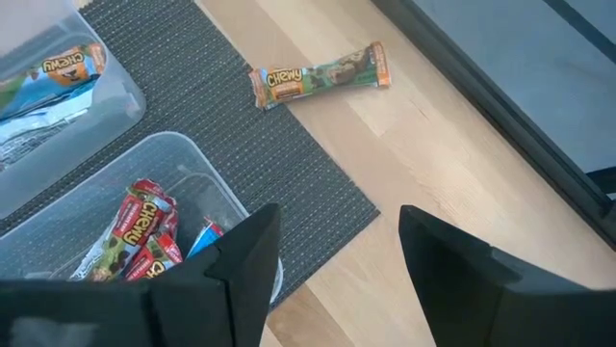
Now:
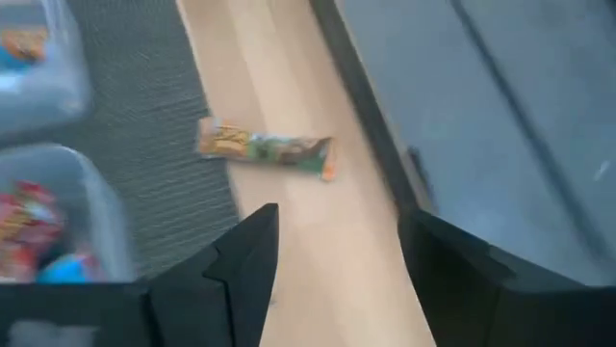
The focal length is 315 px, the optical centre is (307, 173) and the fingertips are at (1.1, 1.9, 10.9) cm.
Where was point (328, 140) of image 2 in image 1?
[372, 47]
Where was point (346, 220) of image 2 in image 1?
[417, 115]
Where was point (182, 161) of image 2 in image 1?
[248, 120]
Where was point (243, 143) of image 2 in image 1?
[297, 79]
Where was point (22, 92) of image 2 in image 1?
[94, 108]
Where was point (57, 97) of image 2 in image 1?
[121, 105]
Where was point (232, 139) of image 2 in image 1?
[285, 80]
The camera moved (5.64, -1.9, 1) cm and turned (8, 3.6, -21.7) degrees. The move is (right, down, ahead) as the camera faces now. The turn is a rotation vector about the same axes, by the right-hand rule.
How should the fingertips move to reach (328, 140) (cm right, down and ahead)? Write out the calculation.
Same point in image 1: (372, 47)
Lens distortion: small
Corrected for the turn = (372, 47) rotated by (-8, -3.6, 21.7) degrees = (382, 123)
Disparity in x = 382 - 328 = 54 px
Pixels from centre = 382 - 307 = 75 px
Depth = (focal length × move right - pixels from centre × move ahead) / disparity = (315 × 5.64 - 75 × 1) / 54 = (1776.6 - 75) / 54 = 1701.6 / 54 = 31.5 cm
Right of the camera = (x - centre x) × depth / focal length = (328 - 307) × 31.5 / 315 = 2.1 cm
Down from the camera = (y - centre y) × depth / focal length = (140 - 173) × 31.5 / 315 = -3.3 cm
Offset = (right, down, depth) - fingertips = (2.1, -3.3, 31.5) - (1.1, 1.9, 10.9) = (1.0, -5.2, 20.6) cm
Between the fingers? no
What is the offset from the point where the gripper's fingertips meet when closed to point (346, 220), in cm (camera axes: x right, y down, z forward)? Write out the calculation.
Same point in image 1: (417, 115)
Lens distortion: small
Corrected for the turn = (417, 115) rotated by (-8, -3.6, 21.7) degrees = (400, 199)
Disparity in x = 400 - 346 = 54 px
Pixels from centre = 400 - 307 = 93 px
Depth = (focal length × move right - pixels from centre × move ahead) / disparity = (315 × 5.64 - 93 × 1) / 54 = (1776.6 - 93) / 54 = 1683.6 / 54 = 31.2 cm
Right of the camera = (x - centre x) × depth / focal length = (346 - 307) × 31.2 / 315 = 3.9 cm
Down from the camera = (y - centre y) × depth / focal length = (220 - 173) × 31.2 / 315 = 4.7 cm
Offset = (right, down, depth) - fingertips = (3.9, 4.7, 31.2) - (1.1, 1.9, 10.9) = (2.8, 2.8, 20.3) cm
Between the fingers? no
